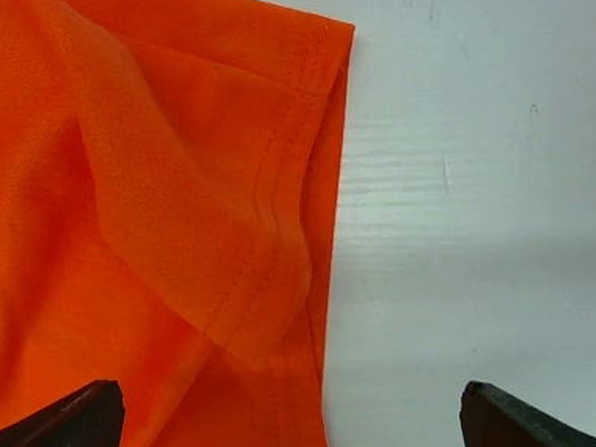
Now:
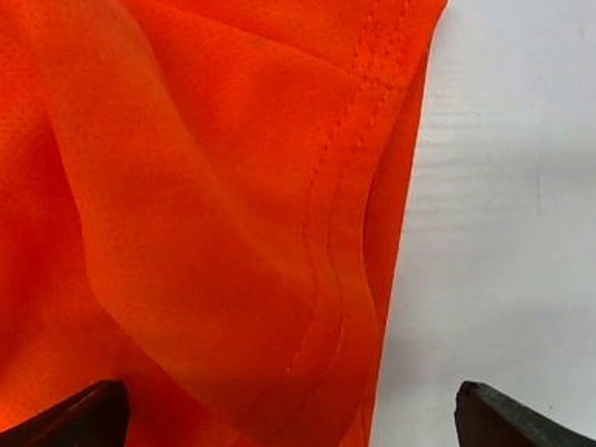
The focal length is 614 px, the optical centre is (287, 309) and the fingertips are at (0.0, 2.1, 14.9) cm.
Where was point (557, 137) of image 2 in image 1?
[456, 131]
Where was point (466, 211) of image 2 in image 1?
[389, 190]
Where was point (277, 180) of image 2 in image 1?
[235, 163]
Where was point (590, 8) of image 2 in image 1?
[471, 35]
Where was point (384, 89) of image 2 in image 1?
[311, 96]
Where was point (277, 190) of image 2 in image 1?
[235, 170]
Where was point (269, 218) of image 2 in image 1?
[227, 188]
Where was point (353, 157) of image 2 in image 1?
[290, 146]
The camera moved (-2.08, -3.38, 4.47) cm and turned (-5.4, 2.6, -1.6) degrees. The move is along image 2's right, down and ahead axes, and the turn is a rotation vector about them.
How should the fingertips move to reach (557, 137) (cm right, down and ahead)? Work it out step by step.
Same point in image 1: (456, 131)
Lens distortion: small
Without the rotation = (456, 131) rotated by (5.4, -2.6, 1.6) degrees = (437, 73)
Parallax in x = 437 - 557 = -120 px
Pixels from centre = 437 - 287 = 150 px
Depth = (focal length * move right - pixels from centre * move ahead) / parallax = (614 * (-2.08) - 150 * 4.47) / (-120) = (-1277.12 - 670.5) / (-120) = -1947.62 / (-120) = 16.2 cm
Right of the camera = (x - centre x) * depth / focal length = (557 - 287) * 16.2 / 614 = 7.1 cm
Down from the camera = (y - centre y) * depth / focal length = (137 - 309) * 16.2 / 614 = -4.5 cm
From the fingertips = (right, down, depth) - fingertips = (7.1, -4.5, 16.2) - (0.0, 2.1, 14.9) = (7.1, -6.6, 1.3) cm
Is that point where the fingertips would close? no
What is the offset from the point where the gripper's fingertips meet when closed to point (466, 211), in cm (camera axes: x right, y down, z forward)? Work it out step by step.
Same point in image 1: (389, 190)
Lens distortion: small
Without the rotation = (389, 190) rotated by (5.4, -2.6, 1.6) degrees = (367, 132)
Parallax in x = 367 - 466 = -99 px
Pixels from centre = 367 - 287 = 80 px
Depth = (focal length * move right - pixels from centre * move ahead) / parallax = (614 * (-2.08) - 80 * 4.47) / (-99) = (-1277.12 - 357.6) / (-99) = -1634.72 / (-99) = 16.5 cm
Right of the camera = (x - centre x) * depth / focal length = (466 - 287) * 16.5 / 614 = 4.8 cm
Down from the camera = (y - centre y) * depth / focal length = (211 - 309) * 16.5 / 614 = -2.6 cm
From the fingertips = (right, down, depth) - fingertips = (4.8, -2.6, 16.5) - (0.0, 2.1, 14.9) = (4.8, -4.7, 1.6) cm
Is that point where the fingertips would close? no
